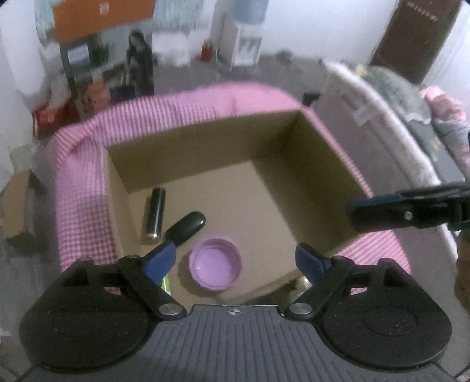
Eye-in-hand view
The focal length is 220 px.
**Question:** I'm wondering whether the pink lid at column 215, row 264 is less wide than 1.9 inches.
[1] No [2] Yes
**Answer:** [1]

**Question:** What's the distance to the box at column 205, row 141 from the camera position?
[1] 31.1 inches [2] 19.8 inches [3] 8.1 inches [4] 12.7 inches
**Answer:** [4]

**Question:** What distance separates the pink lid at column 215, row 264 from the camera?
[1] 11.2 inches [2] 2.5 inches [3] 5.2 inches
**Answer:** [1]

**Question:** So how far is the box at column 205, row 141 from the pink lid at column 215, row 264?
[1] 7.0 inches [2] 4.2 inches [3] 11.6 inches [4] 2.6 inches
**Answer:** [1]

